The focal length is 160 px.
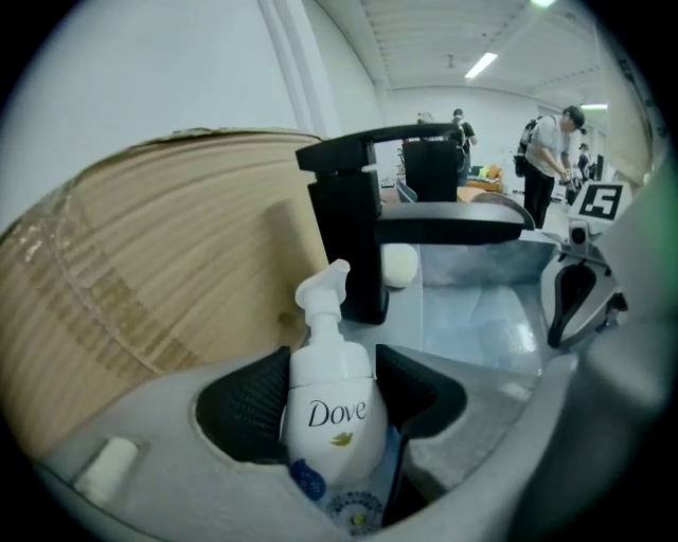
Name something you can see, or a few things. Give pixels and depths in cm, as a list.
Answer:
- bottle (331, 414): 5.9 cm

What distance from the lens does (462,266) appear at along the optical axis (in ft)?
0.99

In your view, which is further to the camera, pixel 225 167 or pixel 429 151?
pixel 429 151

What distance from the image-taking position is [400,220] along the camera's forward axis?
0.324ft

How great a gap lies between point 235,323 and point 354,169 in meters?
0.13

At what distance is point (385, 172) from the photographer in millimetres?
2453

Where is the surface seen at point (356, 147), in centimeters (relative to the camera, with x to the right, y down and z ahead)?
(1.1, -7.0, 7.8)

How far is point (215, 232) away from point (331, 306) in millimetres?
85

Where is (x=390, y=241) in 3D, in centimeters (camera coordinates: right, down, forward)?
(3.7, -2.0, 10.9)

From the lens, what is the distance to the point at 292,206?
144mm

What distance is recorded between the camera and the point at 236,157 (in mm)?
87

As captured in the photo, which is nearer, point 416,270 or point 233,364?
point 233,364

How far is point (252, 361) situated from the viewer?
6.7 cm

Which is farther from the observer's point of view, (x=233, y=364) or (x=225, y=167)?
(x=225, y=167)

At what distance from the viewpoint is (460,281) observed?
31.9cm

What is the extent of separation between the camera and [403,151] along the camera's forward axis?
97.8 centimetres

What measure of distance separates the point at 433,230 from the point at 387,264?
115mm

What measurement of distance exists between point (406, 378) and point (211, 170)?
0.16 m
